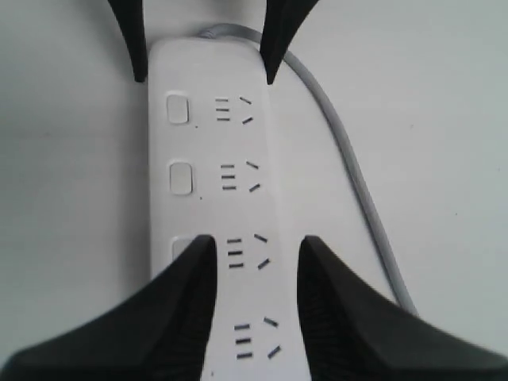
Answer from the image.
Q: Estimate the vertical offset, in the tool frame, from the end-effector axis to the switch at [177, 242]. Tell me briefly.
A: Move the gripper 2.6 cm down.
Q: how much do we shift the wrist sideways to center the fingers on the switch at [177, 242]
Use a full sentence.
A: Centering the tool tip on the switch at [177, 242] calls for a sideways translation of 3.8 cm to the left.
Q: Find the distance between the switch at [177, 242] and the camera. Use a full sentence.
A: The switch at [177, 242] has a depth from the camera of 19.3 cm.
